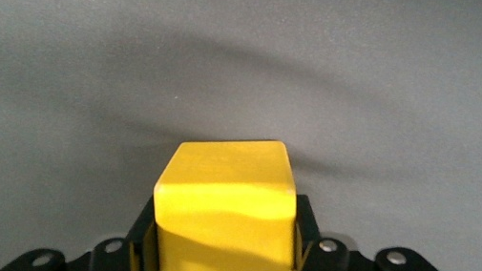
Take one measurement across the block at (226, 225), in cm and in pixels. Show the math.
Physical span ~ 4.9 cm
Opposite edges: (157, 225), (295, 225)
Span in the image = 295 - 157 = 138 px
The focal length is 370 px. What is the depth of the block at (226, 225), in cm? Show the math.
Depth = focal length * physical span / span in the image = 370 * 4.9 / 138 = 13.1 cm
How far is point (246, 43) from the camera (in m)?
0.169
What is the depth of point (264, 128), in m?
0.176
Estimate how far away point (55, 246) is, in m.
0.183
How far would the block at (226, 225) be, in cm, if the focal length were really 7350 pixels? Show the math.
Depth = focal length * physical span / span in the image = 7350 * 4.9 / 138 = 261.0 cm
